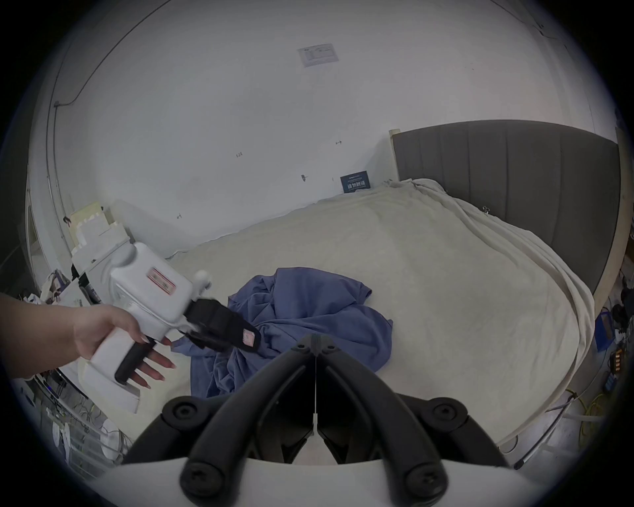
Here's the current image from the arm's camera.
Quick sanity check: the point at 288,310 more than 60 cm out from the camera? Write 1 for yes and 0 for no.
0
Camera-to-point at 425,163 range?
around 66.7 cm
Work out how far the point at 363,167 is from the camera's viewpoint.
around 108.7 cm
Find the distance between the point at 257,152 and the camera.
around 101.3 cm
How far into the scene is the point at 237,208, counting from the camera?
around 116.7 cm
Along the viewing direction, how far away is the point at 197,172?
around 102.5 cm
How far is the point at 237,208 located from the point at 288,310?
around 104.6 cm
